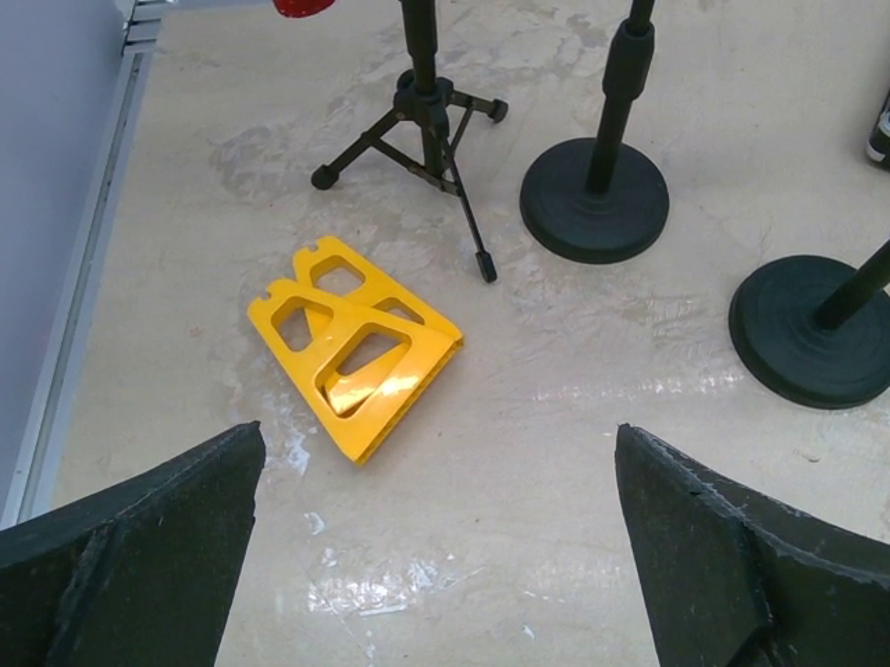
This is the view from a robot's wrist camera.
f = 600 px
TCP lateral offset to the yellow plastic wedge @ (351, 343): left: 0.067m
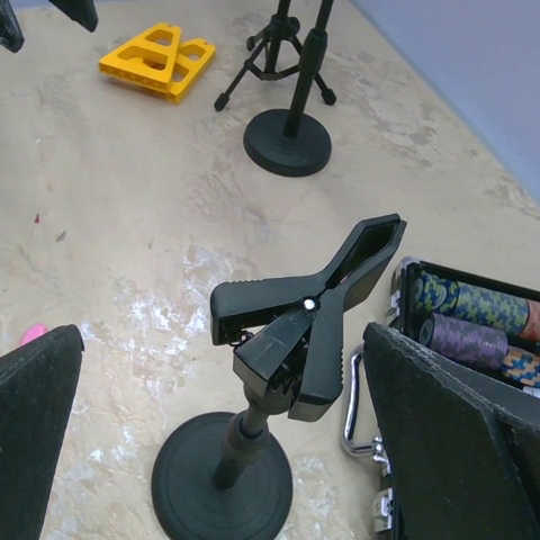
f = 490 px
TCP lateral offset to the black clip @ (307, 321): right: 0.029m
